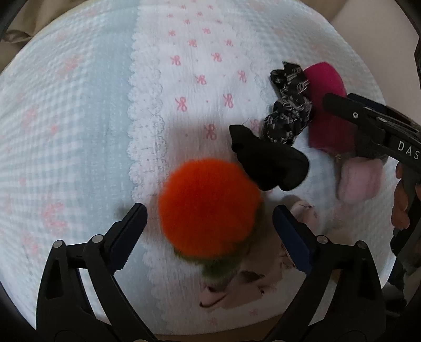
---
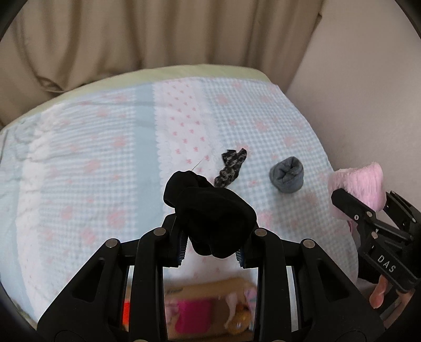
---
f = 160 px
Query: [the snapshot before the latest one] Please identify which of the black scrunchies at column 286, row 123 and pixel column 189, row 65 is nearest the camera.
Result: the black scrunchies at column 286, row 123
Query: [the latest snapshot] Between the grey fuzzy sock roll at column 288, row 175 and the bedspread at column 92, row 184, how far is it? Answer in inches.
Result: ~19.1 inches
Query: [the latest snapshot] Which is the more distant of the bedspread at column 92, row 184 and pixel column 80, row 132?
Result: pixel column 80, row 132
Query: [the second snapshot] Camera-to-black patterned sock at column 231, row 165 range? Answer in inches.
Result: ~14.6 inches
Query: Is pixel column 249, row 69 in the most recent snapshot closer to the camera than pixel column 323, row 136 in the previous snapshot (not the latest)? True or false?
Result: false
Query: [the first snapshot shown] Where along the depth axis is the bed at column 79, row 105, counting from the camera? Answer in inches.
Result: ~5.3 inches
